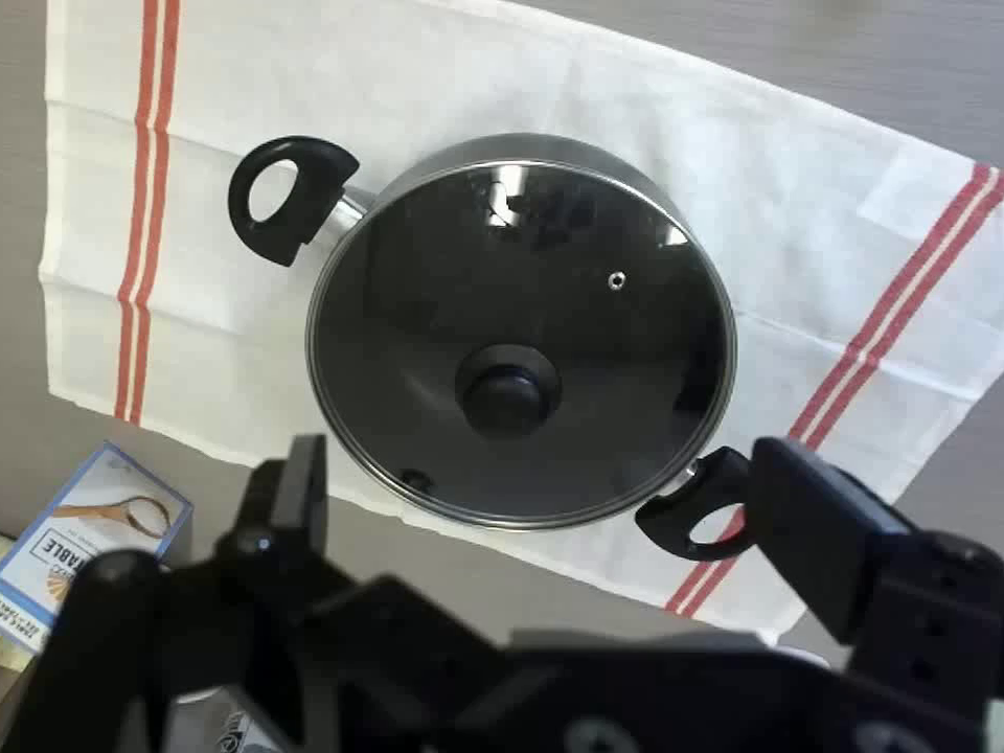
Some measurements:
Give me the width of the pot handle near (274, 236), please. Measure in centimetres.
5.8 centimetres
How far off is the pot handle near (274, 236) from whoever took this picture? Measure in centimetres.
45.2 centimetres
